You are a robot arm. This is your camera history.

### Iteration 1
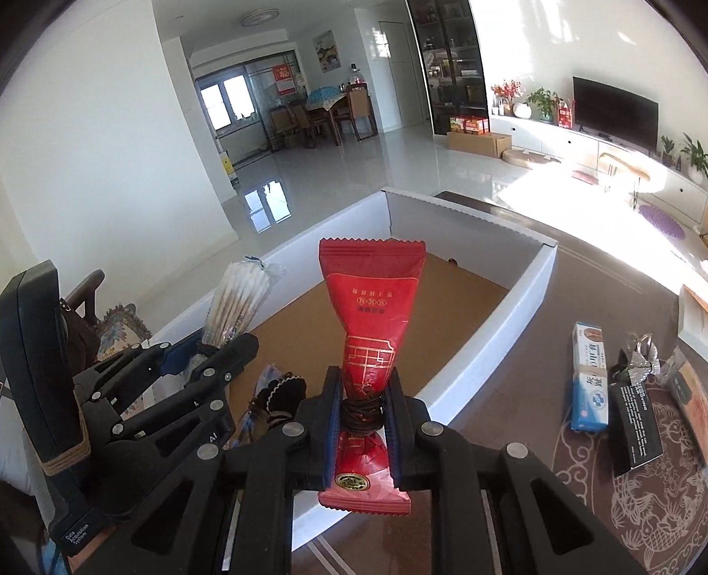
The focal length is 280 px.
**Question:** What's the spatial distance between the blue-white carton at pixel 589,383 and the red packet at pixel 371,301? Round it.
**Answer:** 0.3 metres

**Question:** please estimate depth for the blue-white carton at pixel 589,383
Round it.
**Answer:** 0.2 metres

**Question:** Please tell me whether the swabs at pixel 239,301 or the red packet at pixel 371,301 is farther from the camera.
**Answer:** The swabs


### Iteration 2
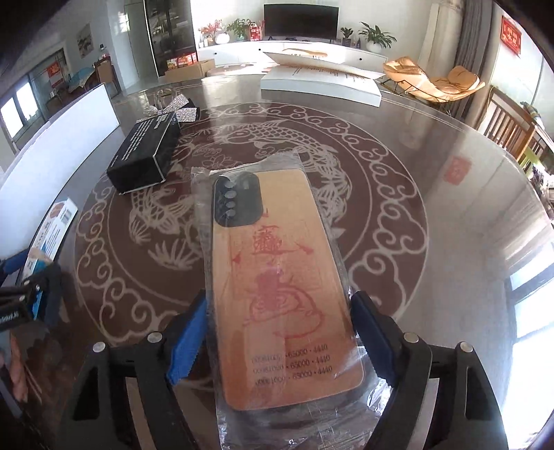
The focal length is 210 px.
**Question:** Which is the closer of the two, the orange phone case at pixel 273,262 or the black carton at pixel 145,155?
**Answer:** The orange phone case

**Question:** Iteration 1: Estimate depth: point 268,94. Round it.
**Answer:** 4.1 metres


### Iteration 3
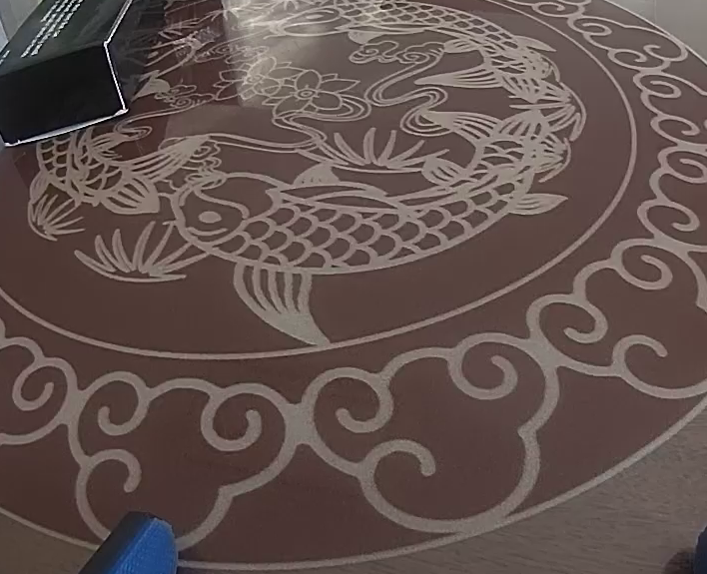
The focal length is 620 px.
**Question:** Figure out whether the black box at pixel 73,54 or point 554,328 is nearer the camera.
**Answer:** Point 554,328

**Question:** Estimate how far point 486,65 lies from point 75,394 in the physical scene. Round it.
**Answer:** 0.2 metres


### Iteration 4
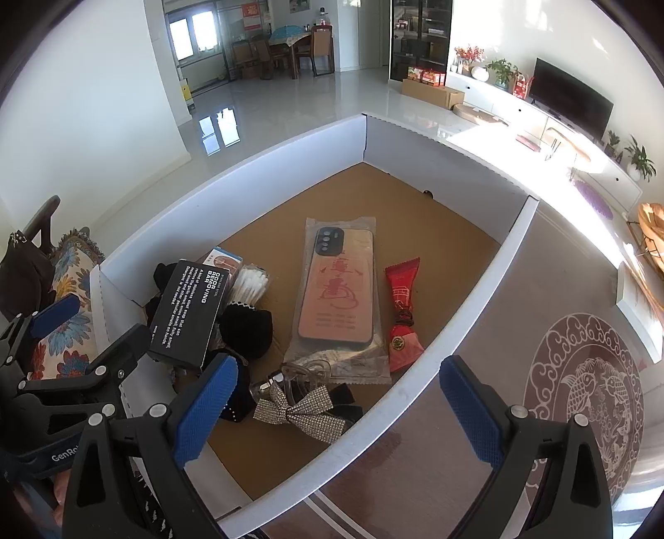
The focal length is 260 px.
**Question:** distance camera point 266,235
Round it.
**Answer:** 0.3 metres

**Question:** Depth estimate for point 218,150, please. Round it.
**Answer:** 1.6 metres

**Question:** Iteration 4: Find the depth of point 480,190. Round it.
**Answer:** 0.3 metres

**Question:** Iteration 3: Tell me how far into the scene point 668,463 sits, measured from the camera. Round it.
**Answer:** 0.1 metres

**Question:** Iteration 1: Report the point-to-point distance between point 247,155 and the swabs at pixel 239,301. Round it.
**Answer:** 5.2 metres

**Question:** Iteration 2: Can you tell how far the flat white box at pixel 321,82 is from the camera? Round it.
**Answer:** 0.3 metres

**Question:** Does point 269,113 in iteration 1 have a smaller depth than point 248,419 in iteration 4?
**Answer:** No

